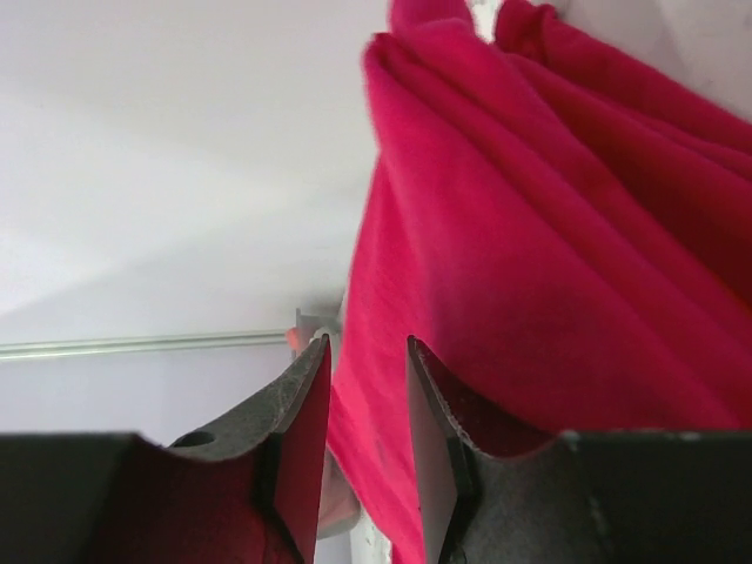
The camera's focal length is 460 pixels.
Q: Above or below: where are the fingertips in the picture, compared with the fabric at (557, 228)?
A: below
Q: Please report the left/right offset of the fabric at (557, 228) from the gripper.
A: 1.8 inches right
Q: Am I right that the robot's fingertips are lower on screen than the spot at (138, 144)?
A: yes
